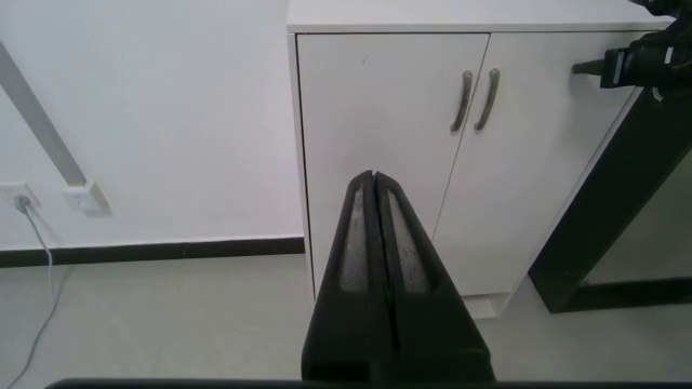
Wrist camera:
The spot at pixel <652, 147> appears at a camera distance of 61.7 centimeters.
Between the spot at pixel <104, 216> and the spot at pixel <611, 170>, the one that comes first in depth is the spot at pixel <611, 170>.
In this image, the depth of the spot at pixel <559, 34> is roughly 42.3 centimeters.
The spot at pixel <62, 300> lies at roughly 93.2 centimeters from the camera.
